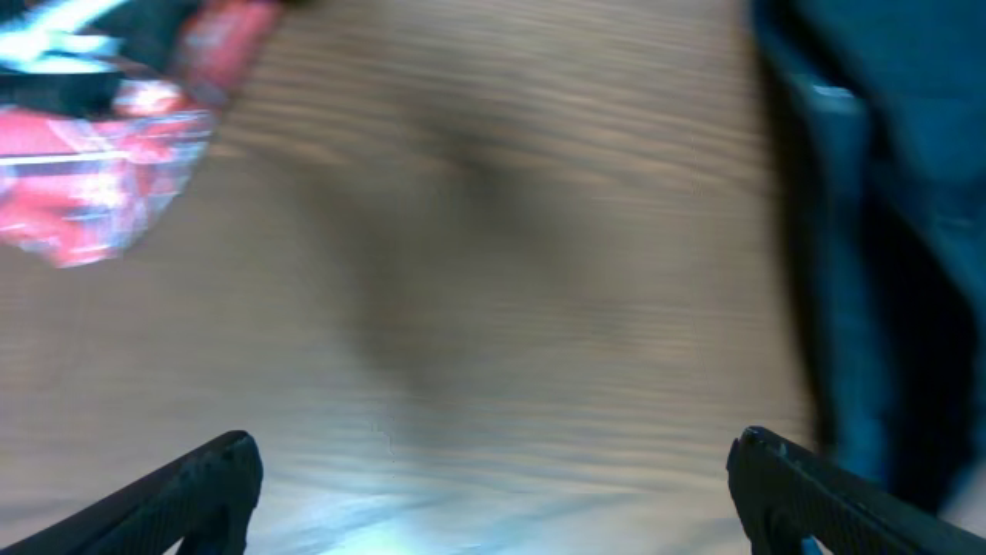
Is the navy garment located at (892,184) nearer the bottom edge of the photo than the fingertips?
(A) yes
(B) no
(B)
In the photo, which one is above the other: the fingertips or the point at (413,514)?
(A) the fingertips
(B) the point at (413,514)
(A)
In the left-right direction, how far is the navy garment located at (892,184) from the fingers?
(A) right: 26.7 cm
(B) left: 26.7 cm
(A)
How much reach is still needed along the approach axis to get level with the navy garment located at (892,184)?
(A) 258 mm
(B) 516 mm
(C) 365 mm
(A)
